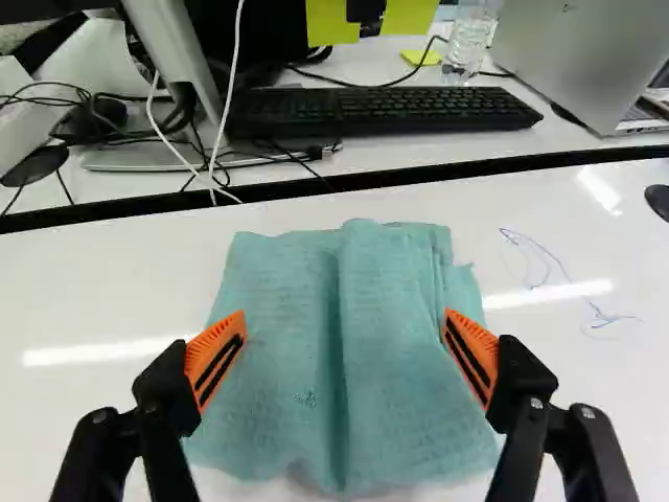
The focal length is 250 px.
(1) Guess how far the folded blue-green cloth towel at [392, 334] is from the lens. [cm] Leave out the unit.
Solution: 18.1
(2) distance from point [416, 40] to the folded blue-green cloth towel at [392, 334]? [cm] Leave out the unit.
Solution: 73.1
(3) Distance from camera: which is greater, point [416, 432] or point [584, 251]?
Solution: point [584, 251]
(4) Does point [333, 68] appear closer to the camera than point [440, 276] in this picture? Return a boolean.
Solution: False
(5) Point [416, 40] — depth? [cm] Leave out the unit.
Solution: 59.5
